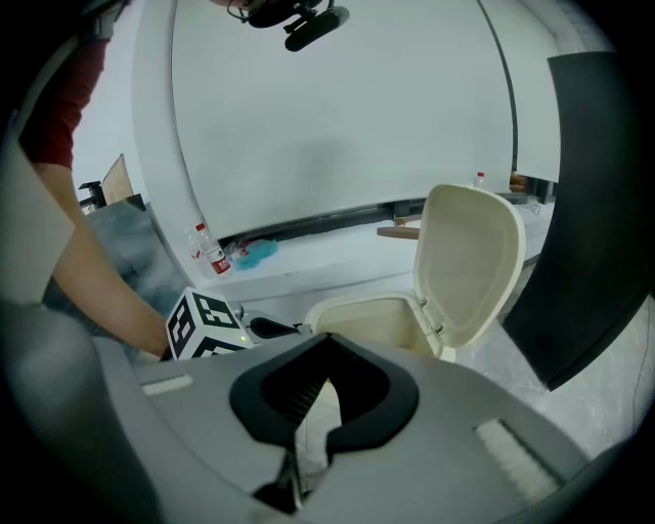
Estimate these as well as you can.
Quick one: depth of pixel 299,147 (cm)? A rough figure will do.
48 centimeters or so.
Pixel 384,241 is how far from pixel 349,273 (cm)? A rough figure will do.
About 19 centimeters apart.
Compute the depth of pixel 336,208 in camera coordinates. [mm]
I'd estimate 609 millimeters.
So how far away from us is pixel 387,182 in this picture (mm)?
It's about 569 millimeters away.
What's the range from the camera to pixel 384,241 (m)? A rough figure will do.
Depth: 0.57 meters.
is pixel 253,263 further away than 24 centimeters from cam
yes
